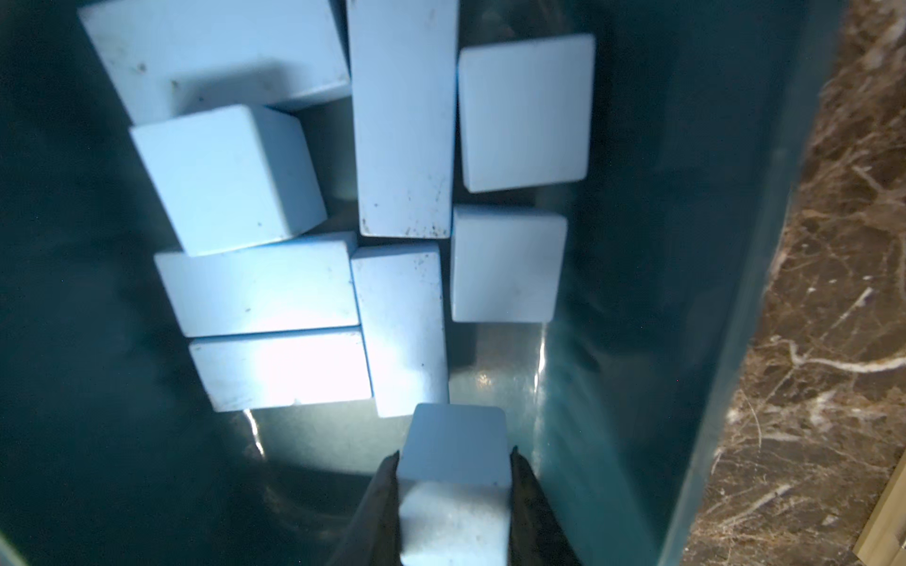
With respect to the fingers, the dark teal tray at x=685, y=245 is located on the right.
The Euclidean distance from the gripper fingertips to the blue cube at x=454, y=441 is 0.01 m.
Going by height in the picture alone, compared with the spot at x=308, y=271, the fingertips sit lower.
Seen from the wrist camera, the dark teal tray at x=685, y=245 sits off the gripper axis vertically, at 0.07 m up.
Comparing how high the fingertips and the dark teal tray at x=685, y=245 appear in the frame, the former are lower.
